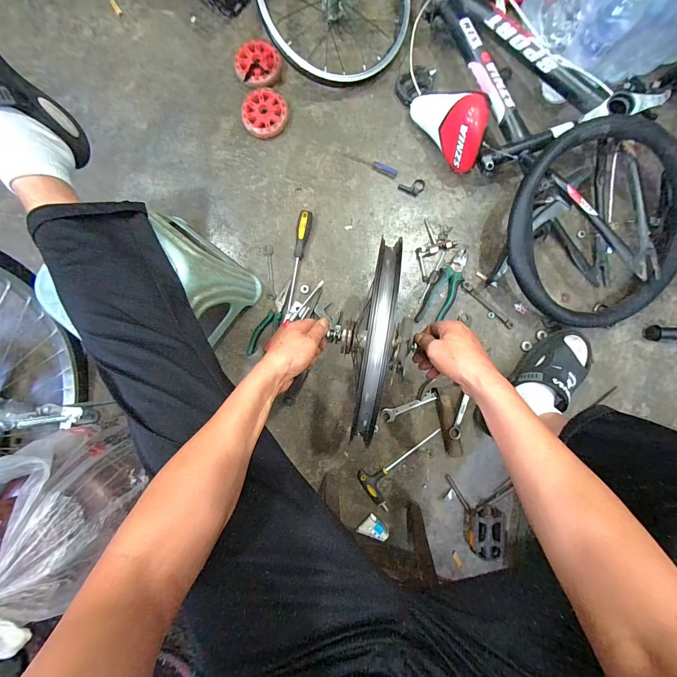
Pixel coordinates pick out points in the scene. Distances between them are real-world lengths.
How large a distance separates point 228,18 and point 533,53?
0.64 meters

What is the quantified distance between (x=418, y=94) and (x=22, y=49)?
894mm

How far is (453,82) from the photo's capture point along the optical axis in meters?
0.69

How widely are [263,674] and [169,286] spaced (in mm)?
487

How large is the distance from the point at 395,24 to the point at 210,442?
0.89 m

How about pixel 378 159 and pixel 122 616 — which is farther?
pixel 378 159

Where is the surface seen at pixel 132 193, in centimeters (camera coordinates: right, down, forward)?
(-46.4, -32.7, 72.1)

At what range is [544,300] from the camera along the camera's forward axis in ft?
2.03

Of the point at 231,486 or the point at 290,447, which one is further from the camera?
the point at 290,447

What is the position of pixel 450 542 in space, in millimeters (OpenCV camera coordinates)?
(250, 455, 711)

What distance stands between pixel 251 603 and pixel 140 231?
519 millimetres

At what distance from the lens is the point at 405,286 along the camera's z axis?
0.72m

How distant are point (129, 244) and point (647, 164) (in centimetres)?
101.9

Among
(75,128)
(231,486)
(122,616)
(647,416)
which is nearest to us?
(122,616)

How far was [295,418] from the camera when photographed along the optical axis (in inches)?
27.98

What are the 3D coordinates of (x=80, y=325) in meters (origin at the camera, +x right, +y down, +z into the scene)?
(-0.342, -0.017, 0.422)

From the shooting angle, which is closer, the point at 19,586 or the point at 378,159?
the point at 19,586

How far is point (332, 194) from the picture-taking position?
711mm

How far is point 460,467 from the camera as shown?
2.331 feet

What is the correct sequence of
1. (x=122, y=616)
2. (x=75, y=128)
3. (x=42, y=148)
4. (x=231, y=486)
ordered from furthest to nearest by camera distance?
(x=75, y=128) > (x=42, y=148) > (x=231, y=486) > (x=122, y=616)

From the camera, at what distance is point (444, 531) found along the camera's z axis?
0.71 meters

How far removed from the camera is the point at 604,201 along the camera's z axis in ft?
2.17

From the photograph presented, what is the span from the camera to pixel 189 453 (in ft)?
1.12
